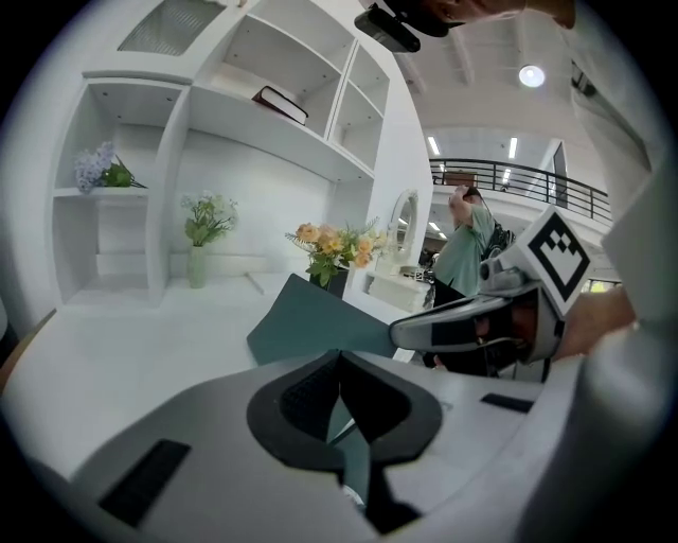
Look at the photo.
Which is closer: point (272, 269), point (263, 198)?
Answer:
point (263, 198)
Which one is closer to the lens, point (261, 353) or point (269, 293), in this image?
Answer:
point (261, 353)
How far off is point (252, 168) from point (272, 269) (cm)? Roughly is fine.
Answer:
~43 centimetres
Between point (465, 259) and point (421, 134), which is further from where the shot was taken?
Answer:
point (421, 134)
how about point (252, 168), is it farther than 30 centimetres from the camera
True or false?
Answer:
true
